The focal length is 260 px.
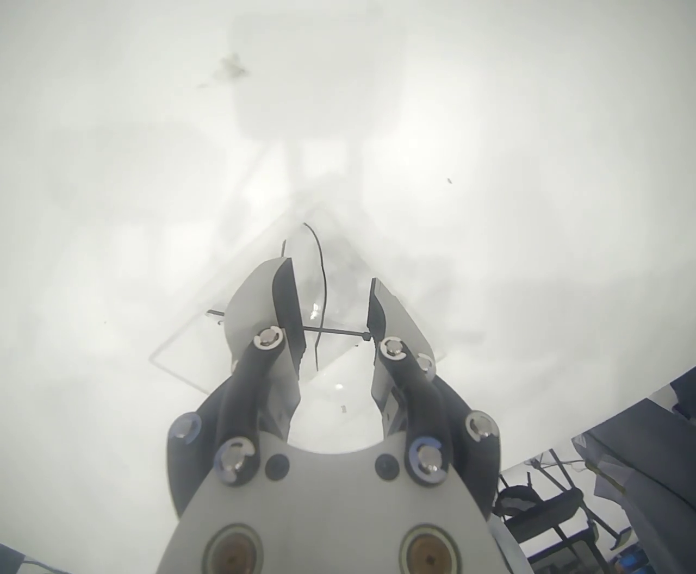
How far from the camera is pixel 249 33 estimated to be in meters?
0.096

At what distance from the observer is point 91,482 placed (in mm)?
200

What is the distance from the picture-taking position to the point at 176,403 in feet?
0.566

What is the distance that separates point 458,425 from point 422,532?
3.1 cm

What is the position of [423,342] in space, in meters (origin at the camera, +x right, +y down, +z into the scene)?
(0.033, 0.022, 0.100)

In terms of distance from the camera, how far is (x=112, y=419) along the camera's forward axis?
17.2 centimetres

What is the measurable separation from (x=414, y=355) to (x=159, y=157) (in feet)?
0.445

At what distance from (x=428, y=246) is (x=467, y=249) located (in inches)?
1.00

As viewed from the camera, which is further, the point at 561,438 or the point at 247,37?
the point at 561,438

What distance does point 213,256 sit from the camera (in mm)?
133

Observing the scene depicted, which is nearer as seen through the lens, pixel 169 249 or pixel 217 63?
pixel 217 63

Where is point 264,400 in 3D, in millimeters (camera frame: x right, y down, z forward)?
(-22, 34, 76)

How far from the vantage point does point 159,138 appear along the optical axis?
108 millimetres

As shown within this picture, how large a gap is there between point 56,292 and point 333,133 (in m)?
0.167

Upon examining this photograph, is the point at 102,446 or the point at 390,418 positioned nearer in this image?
the point at 390,418

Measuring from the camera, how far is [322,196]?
0.128 m

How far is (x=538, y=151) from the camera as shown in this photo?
0.133m

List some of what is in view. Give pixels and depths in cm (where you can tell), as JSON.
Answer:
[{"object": "clear plate", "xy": [185, 348]}, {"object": "thin metal rod", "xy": [337, 331], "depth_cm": 16.5}]
